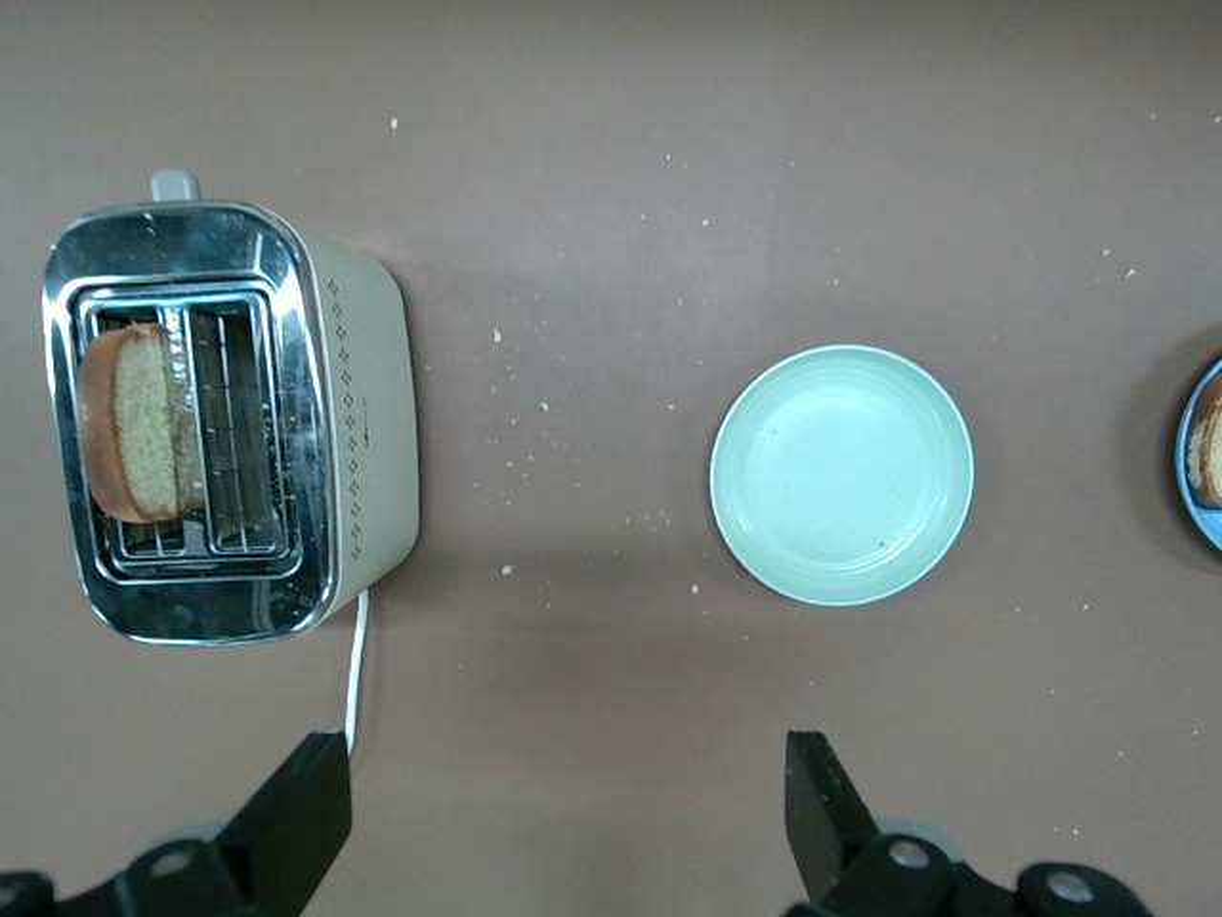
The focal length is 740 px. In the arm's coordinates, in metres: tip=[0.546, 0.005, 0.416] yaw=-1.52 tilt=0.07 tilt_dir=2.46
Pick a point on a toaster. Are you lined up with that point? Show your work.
Toaster: pixel (281, 323)
Spot straight below the gripper: (629, 470)
Offset right in the image ≈ -0.179 m
Offset up in the image ≈ 0.109 m
Image right, in the arm's axes = (cos(yaw), sin(yaw)) = (cos(-1.52), sin(-1.52)) = (0.051, -0.999)
Image up, in the arm's axes = (-sin(yaw), cos(yaw)) = (0.999, 0.051)
Move = offset right × image right + offset up × image up = -0.179 × (0.051, -0.999) + 0.109 × (0.999, 0.051) = (0.100, 0.184) m
New position = tip + move = (0.546, 0.005) + (0.100, 0.184) = (0.646, 0.189) m
Length of the move = √(0.100² + 0.184²) = 0.209 m
Lined up (within 0.02 m)? 0.209 ≥ 0.02, so no
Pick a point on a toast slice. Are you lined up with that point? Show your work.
Toast slice: pixel (138, 438)
Spot straight below the gripper: (629, 470)
Offset right in the image ≈ -0.242 m
Offset up in the image ≈ 0.051 m
Image right, in the arm's axes = (cos(yaw), sin(yaw)) = (cos(-1.52), sin(-1.52)) = (0.051, -0.999)
Image up, in the arm's axes = (-sin(yaw), cos(yaw)) = (0.999, 0.051)
Move = offset right × image right + offset up × image up = -0.242 × (0.051, -0.999) + 0.051 × (0.999, 0.051) = (0.039, 0.244) m
New position = tip + move = (0.546, 0.005) + (0.039, 0.244) = (0.585, 0.249) m
Length of the move = √(0.039² + 0.244²) = 0.247 m
Lined up (within 0.02 m)? 0.247 ≥ 0.02, so no
